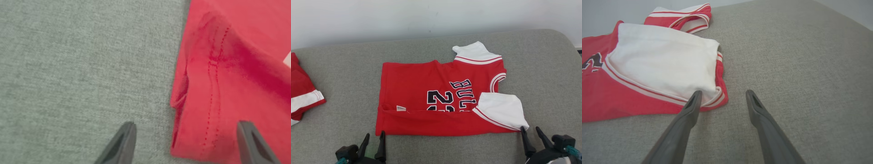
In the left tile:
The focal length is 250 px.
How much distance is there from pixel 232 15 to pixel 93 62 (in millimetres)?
127

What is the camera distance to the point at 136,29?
16.7 centimetres

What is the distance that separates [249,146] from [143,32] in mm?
105

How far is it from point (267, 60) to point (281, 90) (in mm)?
20

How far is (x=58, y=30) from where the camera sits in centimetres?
15.2

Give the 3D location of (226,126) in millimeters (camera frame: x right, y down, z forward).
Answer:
(39, 21, 116)

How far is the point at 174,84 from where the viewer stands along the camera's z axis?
5.45 inches

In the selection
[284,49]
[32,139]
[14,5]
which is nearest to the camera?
[32,139]

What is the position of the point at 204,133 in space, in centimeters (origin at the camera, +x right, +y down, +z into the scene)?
(2.7, 2.4, 11.1)

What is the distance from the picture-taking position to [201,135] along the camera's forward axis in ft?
0.360

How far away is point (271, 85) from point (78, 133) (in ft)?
0.371

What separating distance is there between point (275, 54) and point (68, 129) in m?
0.152

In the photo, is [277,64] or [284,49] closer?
[277,64]

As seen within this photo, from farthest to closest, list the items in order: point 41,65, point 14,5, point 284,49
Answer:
point 284,49 > point 14,5 > point 41,65

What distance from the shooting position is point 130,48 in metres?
0.155

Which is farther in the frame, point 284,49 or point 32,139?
point 284,49

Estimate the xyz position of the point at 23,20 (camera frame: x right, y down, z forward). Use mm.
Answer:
(-66, -33, 152)

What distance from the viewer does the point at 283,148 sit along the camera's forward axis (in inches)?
4.64

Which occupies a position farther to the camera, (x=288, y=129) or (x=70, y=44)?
(x=70, y=44)

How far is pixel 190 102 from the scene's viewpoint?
0.119 m

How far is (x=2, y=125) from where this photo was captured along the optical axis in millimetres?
110

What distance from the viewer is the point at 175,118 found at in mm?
124
